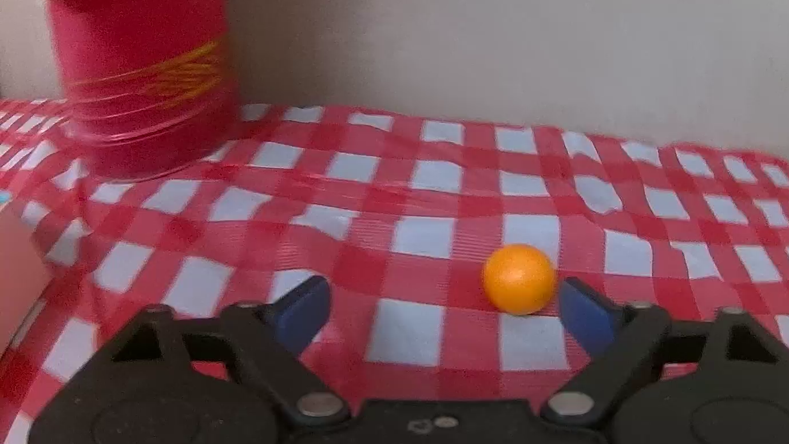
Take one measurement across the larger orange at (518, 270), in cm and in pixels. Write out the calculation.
Actual span ≈ 3.1 cm
Opposite edges: (518, 244), (518, 314)
Apparent span = 314 − 244 = 70 px
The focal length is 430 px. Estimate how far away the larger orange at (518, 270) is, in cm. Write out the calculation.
Distance = focal length × actual span / apparent span = 430 × 3.1 / 70 = 19.0 cm
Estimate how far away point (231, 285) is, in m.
0.185
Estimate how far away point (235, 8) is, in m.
0.318
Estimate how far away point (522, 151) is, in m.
0.313
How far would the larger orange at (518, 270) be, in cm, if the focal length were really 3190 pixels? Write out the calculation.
Distance = focal length × actual span / apparent span = 3190 × 3.1 / 70 = 141.3 cm
